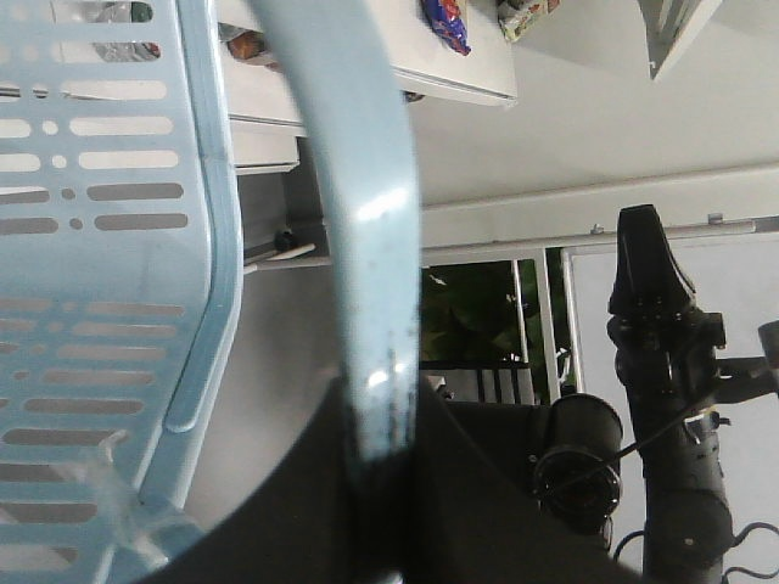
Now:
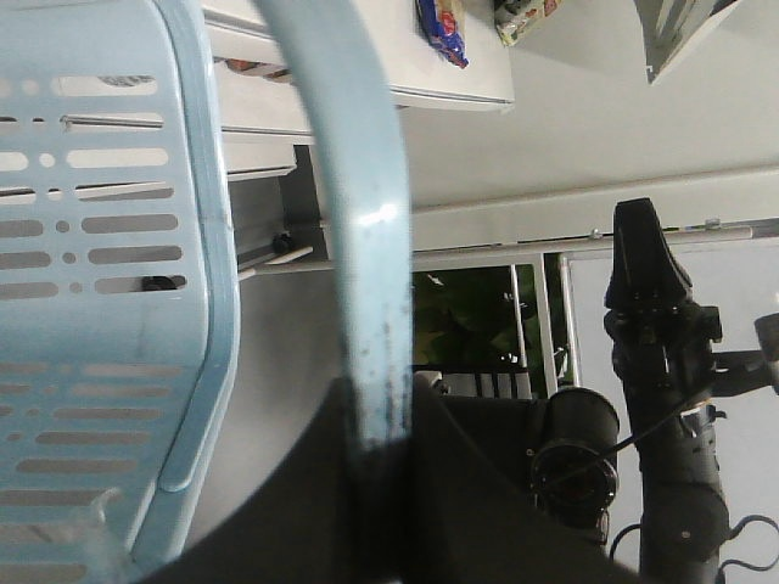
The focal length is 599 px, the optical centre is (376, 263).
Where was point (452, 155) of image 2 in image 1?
[454, 152]
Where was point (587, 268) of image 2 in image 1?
[590, 263]
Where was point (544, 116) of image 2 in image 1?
[547, 113]
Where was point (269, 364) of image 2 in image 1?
[270, 360]
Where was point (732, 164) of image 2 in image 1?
[734, 162]
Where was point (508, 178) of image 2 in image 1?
[510, 175]
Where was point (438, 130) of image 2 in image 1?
[441, 127]
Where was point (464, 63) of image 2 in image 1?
[466, 51]
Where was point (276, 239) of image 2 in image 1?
[279, 236]
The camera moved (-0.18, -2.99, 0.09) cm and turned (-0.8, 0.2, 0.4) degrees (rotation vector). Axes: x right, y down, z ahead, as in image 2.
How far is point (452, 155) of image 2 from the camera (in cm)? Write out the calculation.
In image 1: (454, 152)
Lens distortion: small
Corrected for the turn = (454, 152) rotated by (0.8, -0.2, -0.4) degrees = (451, 143)
Parallax in y = 143 - 155 = -12 px
Pixels from centre = 143 - 263 = -120 px
Depth = (focal length * move down - pixels from centre * move ahead) / parallax = (599 * (-2.99) - (-120) * 0.09) / (-12) = (-1791.01 - (-10.8)) / (-12) = -1780.21 / (-12) = 148.4 cm
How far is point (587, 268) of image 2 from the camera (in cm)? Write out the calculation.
In image 1: (590, 263)
Lens distortion: small
Corrected for the turn = (590, 263) rotated by (0.8, -0.2, -0.4) degrees = (588, 253)
Parallax in y = 253 - 268 = -15 px
Pixels from centre = 253 - 263 = -10 px
Depth = (focal length * move down - pixels from centre * move ahead) / parallax = (599 * (-2.99) - (-10) * 0.09) / (-15) = (-1791.01 - (-0.9)) / (-15) = -1790.11 / (-15) = 119.3 cm
